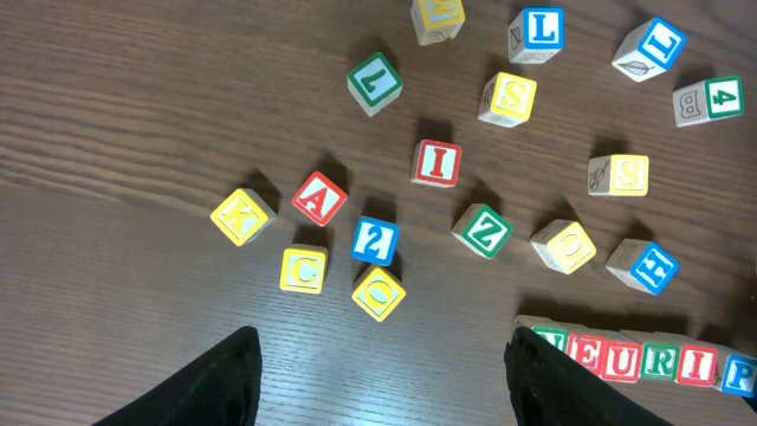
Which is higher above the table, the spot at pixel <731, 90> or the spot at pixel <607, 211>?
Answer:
It's the spot at pixel <731, 90>.
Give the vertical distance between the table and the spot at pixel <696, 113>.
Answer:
Its height is 2.1 centimeters.
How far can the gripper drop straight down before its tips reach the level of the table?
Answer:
The tips are 21.1 centimeters up.
